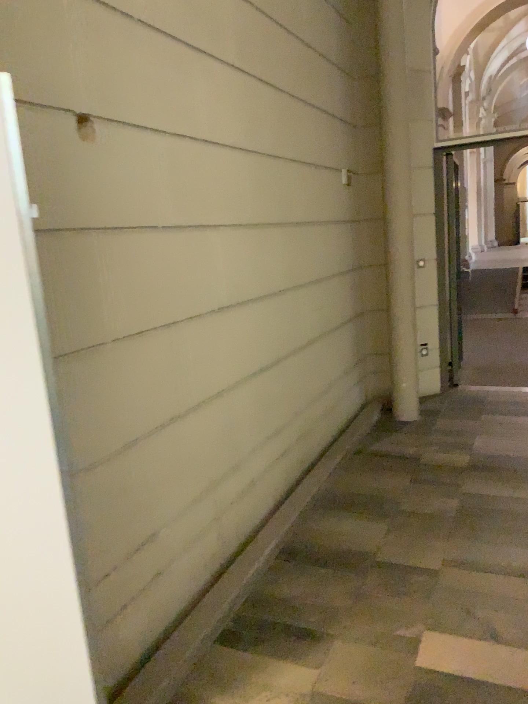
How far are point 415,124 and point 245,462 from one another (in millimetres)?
2845

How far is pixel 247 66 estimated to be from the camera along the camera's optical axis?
3.11m

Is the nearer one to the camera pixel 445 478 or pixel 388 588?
pixel 388 588

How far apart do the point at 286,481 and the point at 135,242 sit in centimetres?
196

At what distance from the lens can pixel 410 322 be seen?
459 cm

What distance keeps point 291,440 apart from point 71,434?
197cm

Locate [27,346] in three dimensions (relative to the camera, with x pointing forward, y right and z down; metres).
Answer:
(1.33, -0.54, 0.01)

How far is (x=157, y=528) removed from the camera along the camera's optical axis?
2375 millimetres

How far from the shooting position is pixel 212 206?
2.77 metres

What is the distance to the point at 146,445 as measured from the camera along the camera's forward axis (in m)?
2.31

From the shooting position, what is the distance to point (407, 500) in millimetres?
3324

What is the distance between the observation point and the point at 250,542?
2.99m

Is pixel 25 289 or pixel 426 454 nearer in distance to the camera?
pixel 25 289

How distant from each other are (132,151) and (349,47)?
335cm

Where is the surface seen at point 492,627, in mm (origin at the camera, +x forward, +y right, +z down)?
(2234, 878, 1081)

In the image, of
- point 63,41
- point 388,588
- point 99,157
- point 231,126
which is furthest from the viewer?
point 231,126

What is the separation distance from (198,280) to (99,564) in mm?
1254

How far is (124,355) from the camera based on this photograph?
219cm

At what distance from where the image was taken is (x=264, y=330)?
333 cm

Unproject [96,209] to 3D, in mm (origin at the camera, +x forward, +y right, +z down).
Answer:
(2033, -580, -471)

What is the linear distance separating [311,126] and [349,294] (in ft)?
4.62

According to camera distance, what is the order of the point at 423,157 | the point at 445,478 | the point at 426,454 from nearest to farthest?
the point at 445,478 → the point at 426,454 → the point at 423,157

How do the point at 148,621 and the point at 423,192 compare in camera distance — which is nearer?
the point at 148,621
